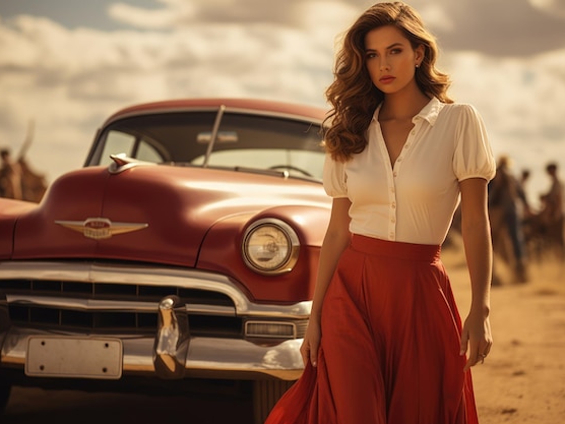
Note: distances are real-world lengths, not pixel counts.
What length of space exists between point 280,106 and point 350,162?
2.51 metres

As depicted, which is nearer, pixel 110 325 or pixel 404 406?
pixel 404 406

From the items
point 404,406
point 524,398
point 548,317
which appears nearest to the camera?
point 404,406

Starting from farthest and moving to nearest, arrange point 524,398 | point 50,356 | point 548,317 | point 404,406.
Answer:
point 548,317
point 524,398
point 50,356
point 404,406

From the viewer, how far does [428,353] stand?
2.49 meters

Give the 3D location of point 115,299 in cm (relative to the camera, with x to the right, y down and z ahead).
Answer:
(-70, 37, 368)

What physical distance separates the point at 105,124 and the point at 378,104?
9.90 ft

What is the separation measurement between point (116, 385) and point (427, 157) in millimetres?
1945

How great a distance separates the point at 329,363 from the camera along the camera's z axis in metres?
2.48

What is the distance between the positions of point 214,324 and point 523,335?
15.4 ft

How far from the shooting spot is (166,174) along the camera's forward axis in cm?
412

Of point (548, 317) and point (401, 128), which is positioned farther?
point (548, 317)

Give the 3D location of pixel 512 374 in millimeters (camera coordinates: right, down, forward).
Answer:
(1517, 1072, 5762)

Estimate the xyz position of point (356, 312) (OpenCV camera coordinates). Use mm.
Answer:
(210, 287, 2498)

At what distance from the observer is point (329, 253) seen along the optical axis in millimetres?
2684

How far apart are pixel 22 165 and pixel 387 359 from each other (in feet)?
64.3

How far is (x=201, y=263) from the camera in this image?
366 centimetres

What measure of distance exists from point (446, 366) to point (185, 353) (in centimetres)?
133

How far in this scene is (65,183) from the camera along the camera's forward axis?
4.05 metres

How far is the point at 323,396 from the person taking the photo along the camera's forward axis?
8.20 ft

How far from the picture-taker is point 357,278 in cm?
255

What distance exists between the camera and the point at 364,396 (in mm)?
2369

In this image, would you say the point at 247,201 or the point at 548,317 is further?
the point at 548,317
